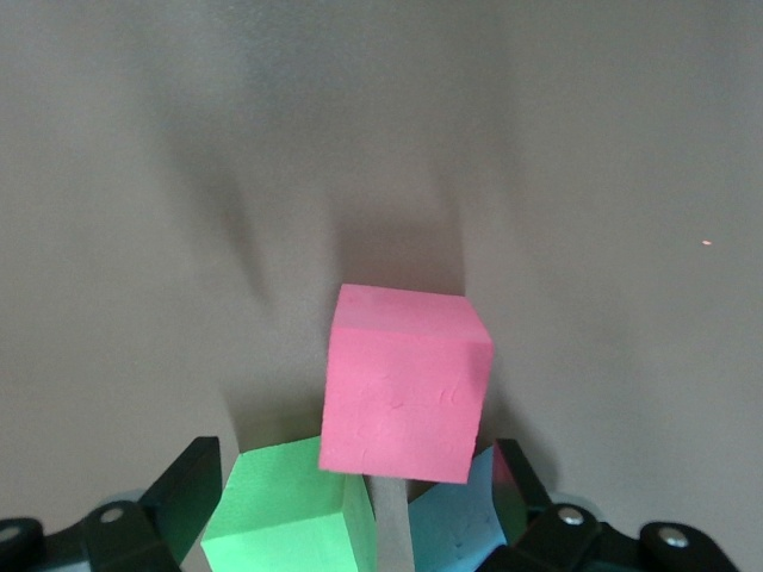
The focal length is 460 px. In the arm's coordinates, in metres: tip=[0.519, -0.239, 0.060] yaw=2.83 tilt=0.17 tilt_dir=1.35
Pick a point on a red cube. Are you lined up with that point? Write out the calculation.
Red cube: at (405, 381)
Going straight down, the gripper lands at: (357, 447)
Offset right in the image ≈ 0.019 m
Offset up in the image ≈ 0.027 m
Image right, in the arm's axes = (cos(yaw), sin(yaw)) = (cos(2.83), sin(2.83)) = (-0.952, 0.307)
Image up, in the arm's axes = (-sin(yaw), cos(yaw)) = (-0.307, -0.952)
Move = offset right × image right + offset up × image up = 0.019 × (-0.952, 0.307) + 0.027 × (-0.307, -0.952) = (-0.026, -0.020) m
New position = tip + move = (0.519, -0.239) + (-0.026, -0.020) = (0.493, -0.259) m
Distance to move = √((-0.026)² + (-0.020)²) = 0.033 m
Lined up (within 0.02 m)? 0.033 ≥ 0.02, so no
